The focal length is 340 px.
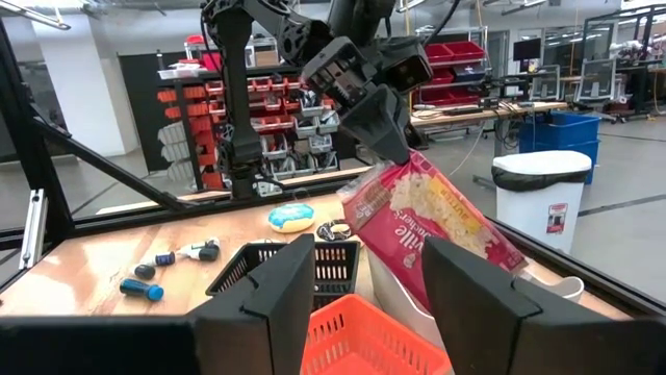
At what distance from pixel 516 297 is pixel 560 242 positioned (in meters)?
2.003

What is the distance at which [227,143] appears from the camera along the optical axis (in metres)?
0.671

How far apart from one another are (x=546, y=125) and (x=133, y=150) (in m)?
4.772

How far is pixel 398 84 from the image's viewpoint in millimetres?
380

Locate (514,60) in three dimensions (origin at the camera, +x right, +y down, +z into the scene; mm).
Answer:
(2361, -1706, 4423)

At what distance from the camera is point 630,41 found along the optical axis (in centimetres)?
425.3

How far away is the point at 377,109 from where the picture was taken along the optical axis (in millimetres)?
336

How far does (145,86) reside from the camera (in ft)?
11.881

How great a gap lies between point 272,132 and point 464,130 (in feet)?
11.573

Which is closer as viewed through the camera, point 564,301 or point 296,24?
point 564,301

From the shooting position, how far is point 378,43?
1.243 ft

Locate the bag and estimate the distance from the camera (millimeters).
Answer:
[427, 225], 274 millimeters

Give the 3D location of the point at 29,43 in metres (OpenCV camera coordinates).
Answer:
(-3.673, -1.765, 4.026)

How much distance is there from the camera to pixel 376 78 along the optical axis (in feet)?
1.147

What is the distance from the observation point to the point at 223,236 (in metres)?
0.590

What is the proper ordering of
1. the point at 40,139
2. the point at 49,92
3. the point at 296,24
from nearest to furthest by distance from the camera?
the point at 296,24
the point at 40,139
the point at 49,92

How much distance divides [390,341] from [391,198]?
0.377 ft

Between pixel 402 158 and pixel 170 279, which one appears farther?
pixel 170 279
